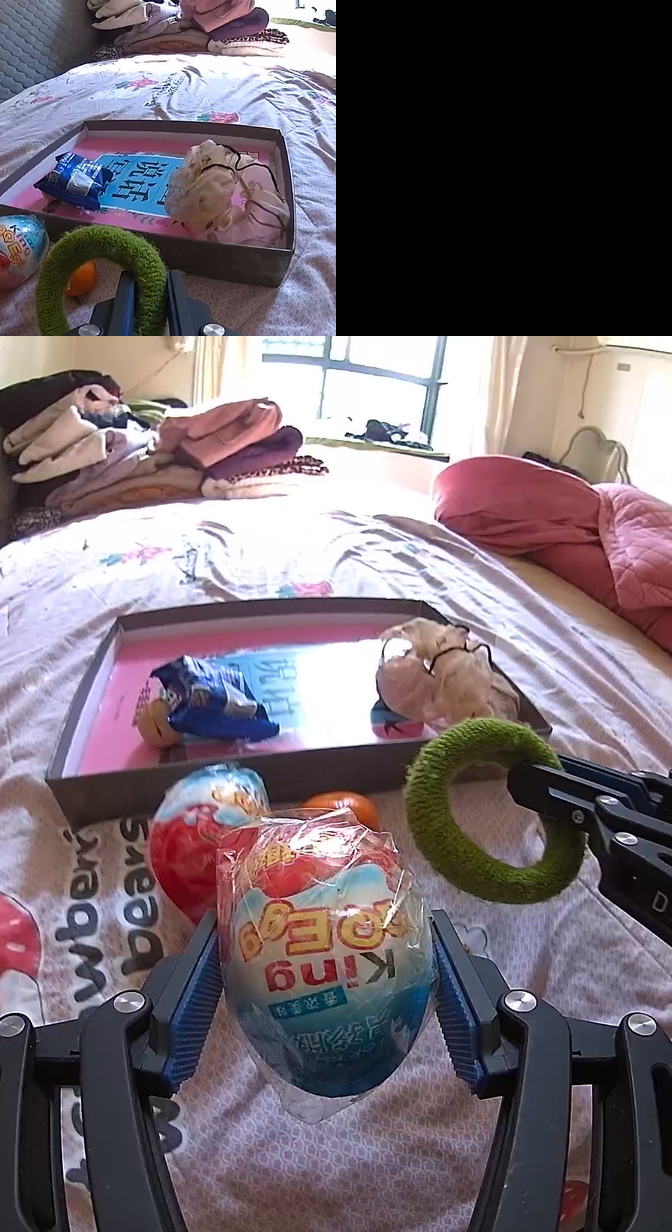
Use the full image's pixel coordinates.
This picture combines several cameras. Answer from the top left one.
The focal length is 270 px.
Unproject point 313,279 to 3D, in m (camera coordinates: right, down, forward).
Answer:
(0.113, 0.080, 0.172)

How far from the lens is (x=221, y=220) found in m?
0.18

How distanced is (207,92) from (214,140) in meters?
0.25

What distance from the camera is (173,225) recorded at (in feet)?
0.77

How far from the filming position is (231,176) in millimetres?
191

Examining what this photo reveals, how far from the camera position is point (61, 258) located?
120 mm

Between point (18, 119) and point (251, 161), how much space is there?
0.57 m

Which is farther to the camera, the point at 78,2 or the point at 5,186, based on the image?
the point at 78,2

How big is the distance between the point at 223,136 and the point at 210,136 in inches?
0.75

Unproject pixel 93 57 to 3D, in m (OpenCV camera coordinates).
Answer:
(-0.387, -0.613, 1.351)

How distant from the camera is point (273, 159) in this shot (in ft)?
1.07

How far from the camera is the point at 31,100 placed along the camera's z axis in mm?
707

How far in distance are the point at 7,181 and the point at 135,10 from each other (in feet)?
4.01

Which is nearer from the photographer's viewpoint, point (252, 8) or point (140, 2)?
point (252, 8)

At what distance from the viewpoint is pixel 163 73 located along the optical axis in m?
0.77

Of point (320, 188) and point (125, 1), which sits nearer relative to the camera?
point (320, 188)

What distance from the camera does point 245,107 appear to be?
502mm

